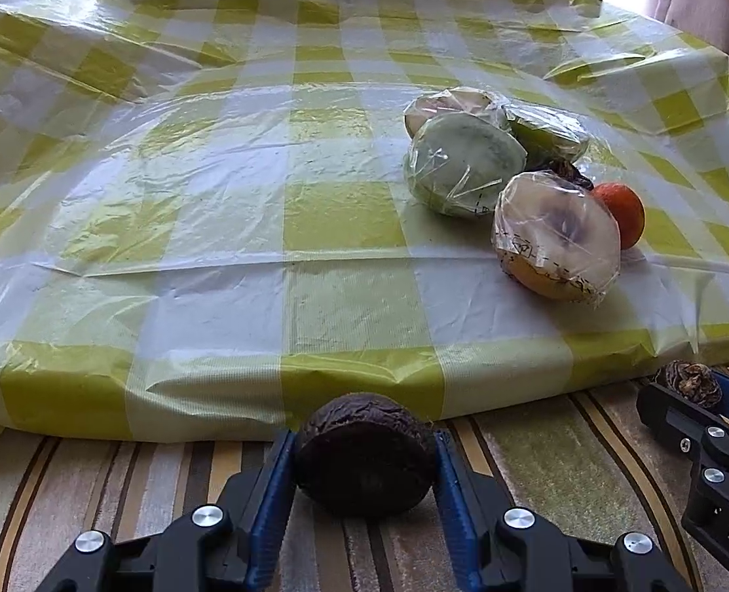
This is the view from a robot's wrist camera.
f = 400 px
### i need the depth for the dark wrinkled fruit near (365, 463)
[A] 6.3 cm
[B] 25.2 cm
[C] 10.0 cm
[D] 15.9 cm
C

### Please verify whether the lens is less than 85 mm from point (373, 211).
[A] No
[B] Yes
A

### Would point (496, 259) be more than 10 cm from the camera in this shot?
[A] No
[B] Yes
B

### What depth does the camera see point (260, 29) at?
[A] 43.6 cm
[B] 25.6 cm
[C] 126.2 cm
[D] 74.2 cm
A

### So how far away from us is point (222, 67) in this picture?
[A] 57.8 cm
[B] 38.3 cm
B

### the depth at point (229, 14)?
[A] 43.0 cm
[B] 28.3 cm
A

